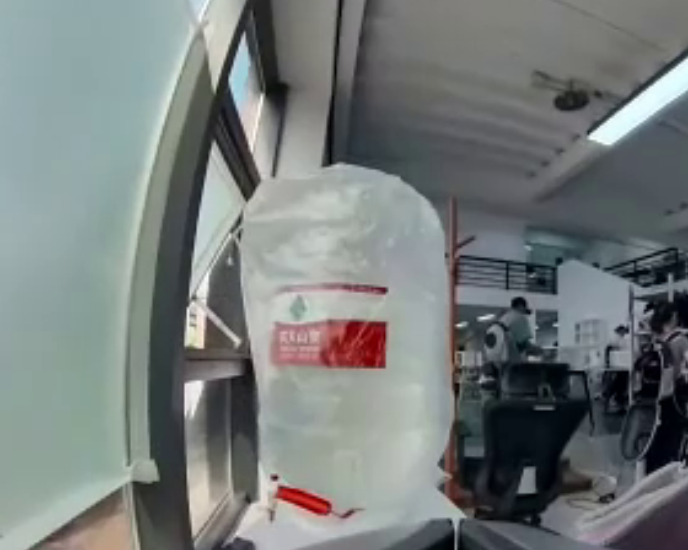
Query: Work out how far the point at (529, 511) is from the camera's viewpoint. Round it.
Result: Approximately 1.4 m.
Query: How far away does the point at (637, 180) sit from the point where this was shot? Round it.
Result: Approximately 2.7 m.
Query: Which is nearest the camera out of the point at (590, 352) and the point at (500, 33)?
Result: The point at (500, 33).
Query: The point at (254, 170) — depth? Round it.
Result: Approximately 1.6 m.
